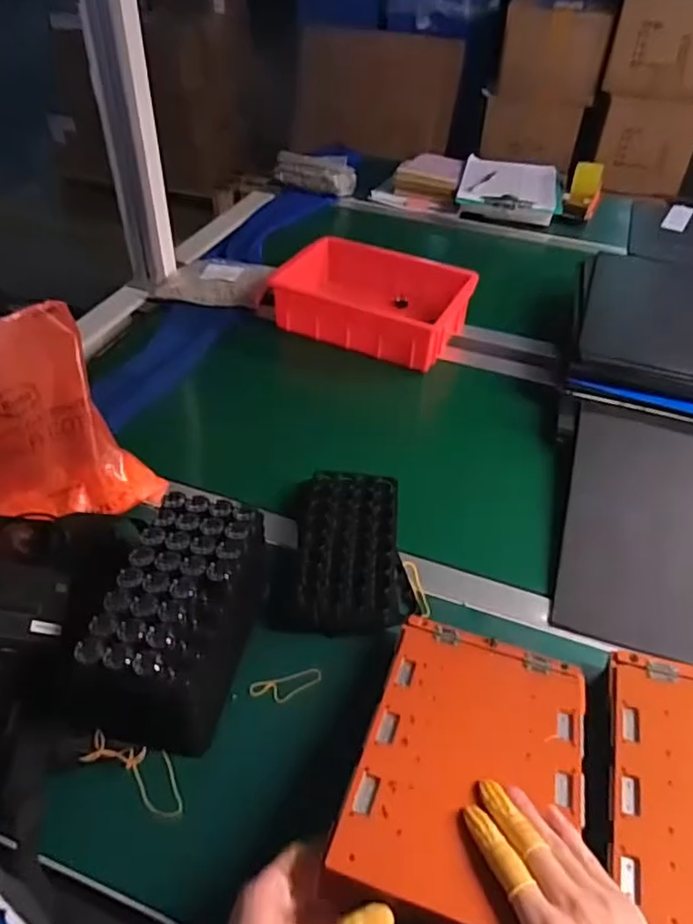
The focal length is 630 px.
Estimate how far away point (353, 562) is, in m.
0.679
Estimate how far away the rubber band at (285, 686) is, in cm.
60.0
